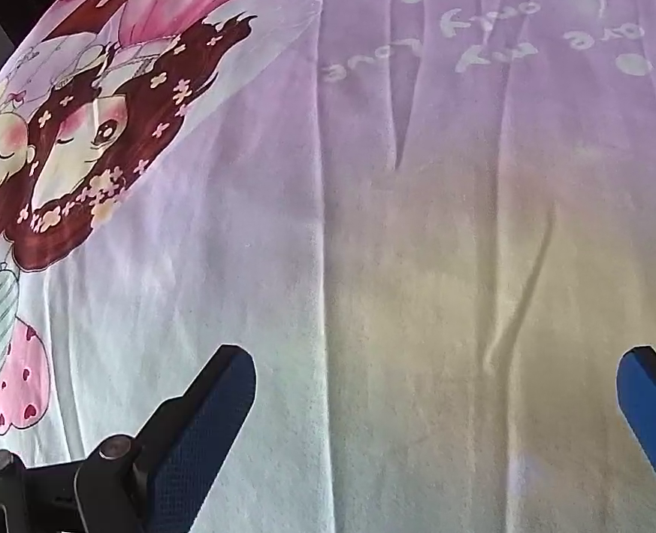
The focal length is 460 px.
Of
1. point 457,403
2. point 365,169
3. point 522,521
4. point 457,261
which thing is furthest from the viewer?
point 365,169

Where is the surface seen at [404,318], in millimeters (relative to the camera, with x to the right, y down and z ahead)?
(24, 17, 148)

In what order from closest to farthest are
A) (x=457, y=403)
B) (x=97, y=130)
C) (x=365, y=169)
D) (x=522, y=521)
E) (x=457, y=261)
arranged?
(x=522, y=521) → (x=457, y=403) → (x=457, y=261) → (x=365, y=169) → (x=97, y=130)

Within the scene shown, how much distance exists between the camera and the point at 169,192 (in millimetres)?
207

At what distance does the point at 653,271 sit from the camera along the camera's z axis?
0.13m

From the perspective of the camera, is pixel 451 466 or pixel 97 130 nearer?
pixel 451 466

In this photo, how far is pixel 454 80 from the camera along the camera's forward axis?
191 mm

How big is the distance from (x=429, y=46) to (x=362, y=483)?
0.19m

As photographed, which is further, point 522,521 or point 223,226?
point 223,226

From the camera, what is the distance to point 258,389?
15.3 cm

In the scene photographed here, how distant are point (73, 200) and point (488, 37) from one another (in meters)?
0.24

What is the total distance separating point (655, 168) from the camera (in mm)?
142

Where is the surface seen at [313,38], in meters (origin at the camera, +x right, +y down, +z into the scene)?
(-0.012, -0.122, 0.230)

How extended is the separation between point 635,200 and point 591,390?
0.07 metres

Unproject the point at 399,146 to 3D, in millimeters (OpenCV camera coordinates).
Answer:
(28, -48, 181)

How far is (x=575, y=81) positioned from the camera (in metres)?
0.17

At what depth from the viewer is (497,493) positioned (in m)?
0.12

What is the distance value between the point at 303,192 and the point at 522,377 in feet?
0.35

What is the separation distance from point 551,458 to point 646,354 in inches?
1.80

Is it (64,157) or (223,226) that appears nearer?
(223,226)

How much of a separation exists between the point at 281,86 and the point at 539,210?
139mm

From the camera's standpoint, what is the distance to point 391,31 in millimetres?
219

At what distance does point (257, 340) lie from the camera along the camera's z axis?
6.33 inches
